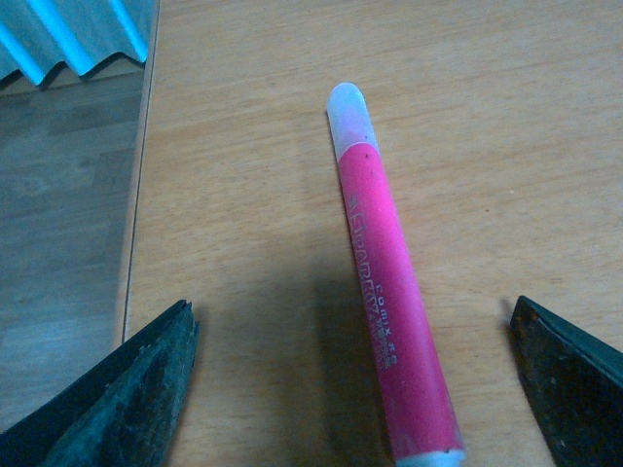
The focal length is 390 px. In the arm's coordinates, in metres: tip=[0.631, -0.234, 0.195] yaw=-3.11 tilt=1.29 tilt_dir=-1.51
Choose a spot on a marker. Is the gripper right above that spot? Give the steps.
Marker: pixel (388, 282)
Going straight down, the gripper lands at: (345, 341)
Gap right in the image ≈ 0.012 m
Gap up in the image ≈ 0.008 m
Image right, in the arm's axes = (cos(yaw), sin(yaw)) = (cos(-3.11), sin(-3.11)) = (-1.000, -0.032)
Image up, in the arm's axes = (-sin(yaw), cos(yaw)) = (0.032, -1.000)
Move = gap right · image right + gap up · image up = 0.012 · (-1.000, -0.032) + 0.008 · (0.032, -1.000) = (-0.012, -0.008) m
New position = tip + move = (0.631, -0.234) + (-0.012, -0.008) = (0.619, -0.242) m
Distance to move = √((-0.012)² + (-0.008)²) = 0.014 m
Lined up (within 0.02 m)? 0.014 < 0.02, so yes
